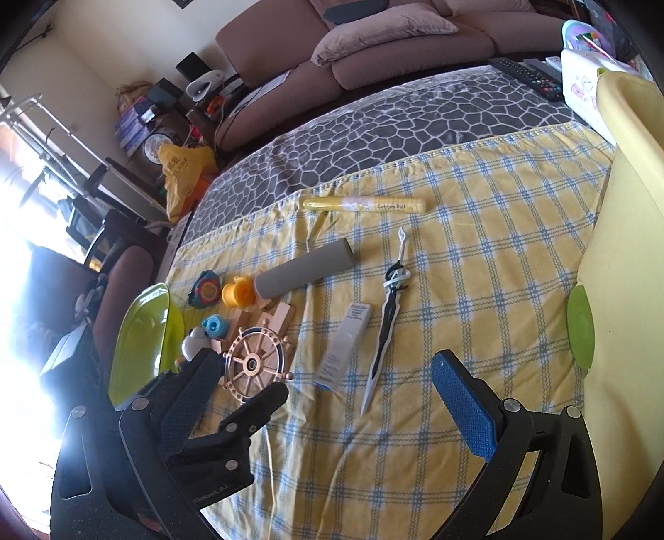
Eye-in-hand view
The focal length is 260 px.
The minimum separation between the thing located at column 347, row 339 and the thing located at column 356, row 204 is 9.4 cm.
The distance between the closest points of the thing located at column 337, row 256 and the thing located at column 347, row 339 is 3.4 cm.
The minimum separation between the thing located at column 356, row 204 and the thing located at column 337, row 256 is 4.8 cm.
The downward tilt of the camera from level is 49°.
